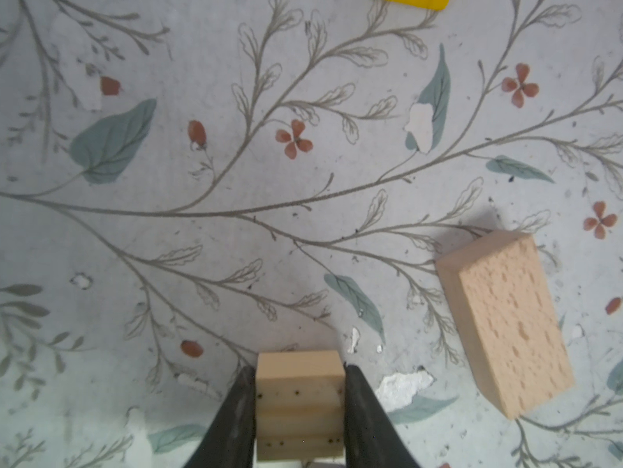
Query: the camera and the spot at pixel column 15, row 266 more than 190 millimetres apart?
A: No
B: Yes
Result: A
Query: Compute the depth of the spot at pixel column 32, row 273 in camera coordinates.
A: 86 millimetres
B: 159 millimetres
Result: A
Query: Please tell me the depth of the spot at pixel column 352, row 405 as seen from the camera.
A: 132 millimetres
B: 78 millimetres
C: 46 millimetres
Result: B
Query: How far is the spot at pixel column 111, row 348 from me, looking through this camera?
A: 18 millimetres
B: 92 millimetres
C: 53 millimetres
D: 31 millimetres
Result: B
Query: What distance is the spot at pixel column 313, row 207 from the camera at?
A: 96 millimetres
B: 28 millimetres
C: 51 millimetres
D: 15 millimetres
Result: A
Query: How long would a straight line from the spot at pixel column 352, row 405 to the spot at pixel column 111, row 348 be?
A: 85 millimetres
B: 188 millimetres
Result: A
Query: Estimate the camera's range to the spot at pixel column 461, row 74.
A: 53 millimetres
B: 97 millimetres
Result: B
